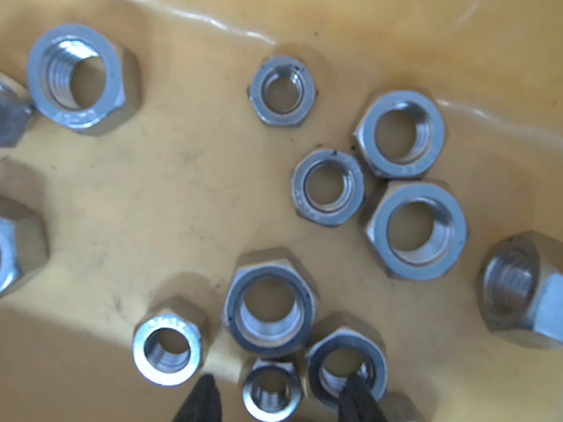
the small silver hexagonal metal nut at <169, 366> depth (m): 0.101
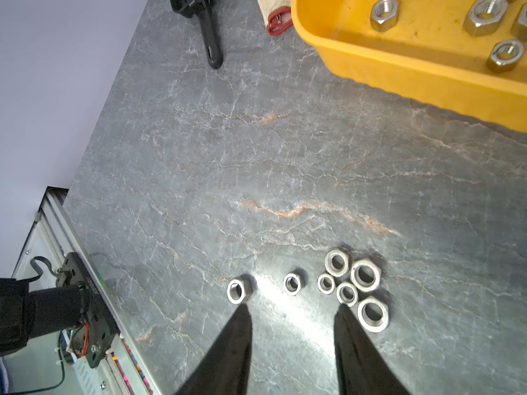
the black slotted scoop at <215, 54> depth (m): 0.302
